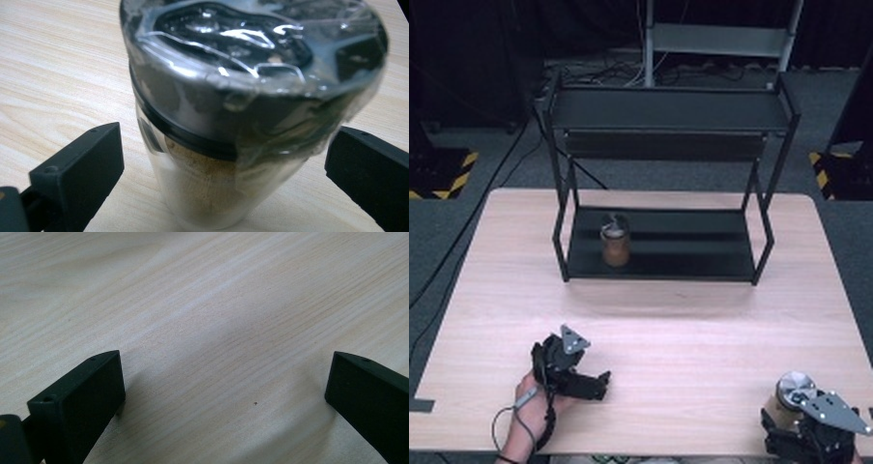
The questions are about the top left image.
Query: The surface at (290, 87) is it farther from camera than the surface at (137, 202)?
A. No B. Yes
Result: A
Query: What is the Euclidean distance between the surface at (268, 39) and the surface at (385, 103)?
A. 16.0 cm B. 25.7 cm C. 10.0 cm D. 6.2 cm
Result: B
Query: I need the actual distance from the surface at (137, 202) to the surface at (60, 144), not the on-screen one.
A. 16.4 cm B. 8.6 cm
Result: B
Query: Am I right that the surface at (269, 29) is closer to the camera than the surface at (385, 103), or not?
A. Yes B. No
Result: A
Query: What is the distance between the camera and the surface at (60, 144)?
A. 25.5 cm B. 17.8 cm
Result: B
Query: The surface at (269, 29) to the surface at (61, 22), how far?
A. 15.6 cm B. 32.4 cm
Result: B
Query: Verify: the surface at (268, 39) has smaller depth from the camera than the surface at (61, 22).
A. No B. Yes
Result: B
